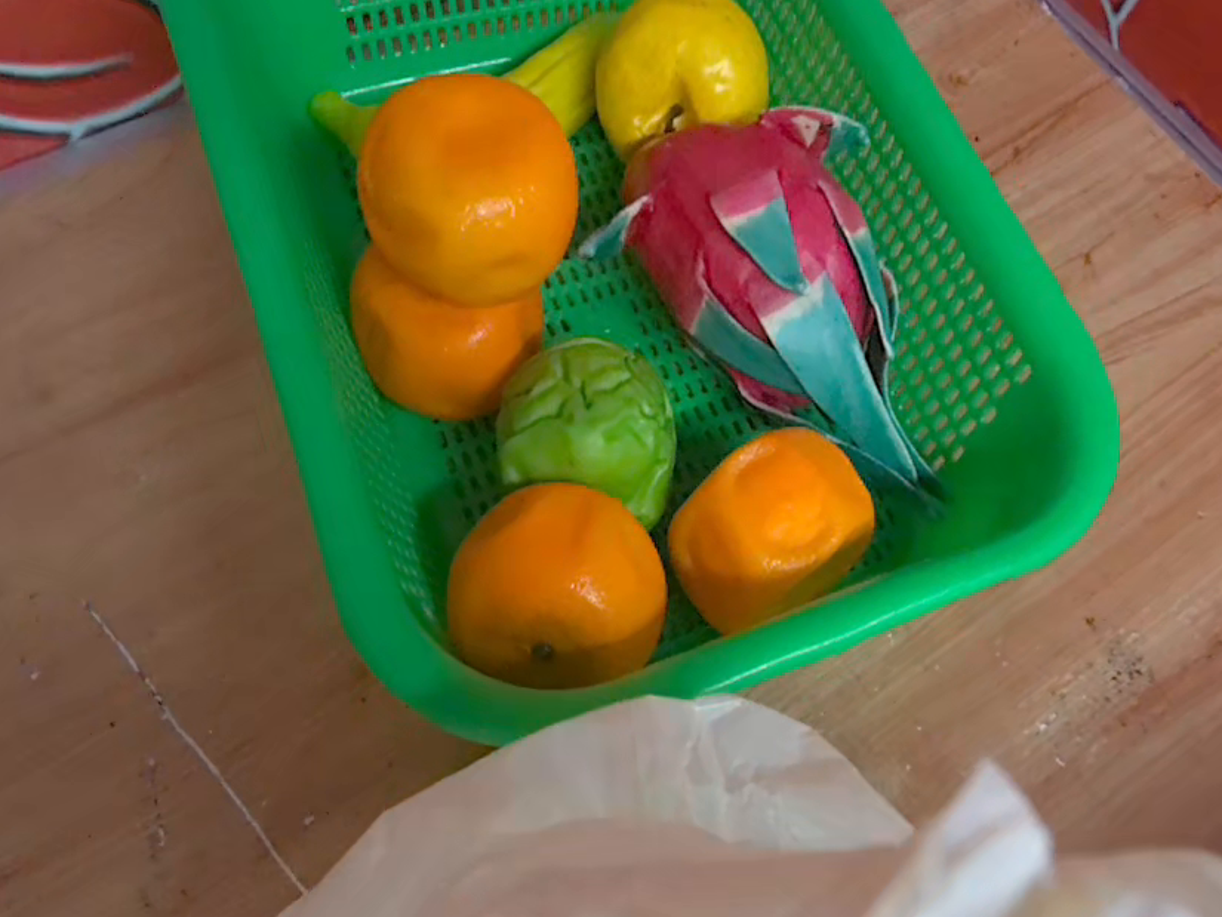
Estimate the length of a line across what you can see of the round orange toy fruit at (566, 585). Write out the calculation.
Physical size ≈ 7.2 cm
Edge pixels: (448, 585), (665, 585)
Size in the image = 665 - 448 = 217 px
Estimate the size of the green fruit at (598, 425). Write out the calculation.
Physical size ≈ 6.3 cm
Edge pixels: (504, 398), (675, 448)
Size in the image = √((675 - 504)² + (448 - 398)²) = 178 px
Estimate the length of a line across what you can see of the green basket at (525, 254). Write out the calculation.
Physical size ≈ 26.3 cm
Edge pixels: (260, 332), (958, 127)
Size in the image = √((958 - 260)² + (332 - 127)²) = 727 px
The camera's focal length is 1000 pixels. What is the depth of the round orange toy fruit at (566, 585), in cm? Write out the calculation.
Distance = focal length · physical size / size in the image = 1000 · 7.2 / 217 = 33.2 cm
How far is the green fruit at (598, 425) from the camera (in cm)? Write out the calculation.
Distance = focal length · physical size / size in the image = 1000 · 6.3 / 178 = 35.4 cm
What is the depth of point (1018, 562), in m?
0.317
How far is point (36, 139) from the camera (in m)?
0.461
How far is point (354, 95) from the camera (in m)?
0.473
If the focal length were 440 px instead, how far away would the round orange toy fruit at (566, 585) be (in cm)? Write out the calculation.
Distance = focal length · physical size / size in the image = 440 · 7.2 / 217 = 14.6 cm
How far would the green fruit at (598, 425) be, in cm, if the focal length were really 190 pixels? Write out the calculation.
Distance = focal length · physical size / size in the image = 190 · 6.3 / 178 = 6.7 cm
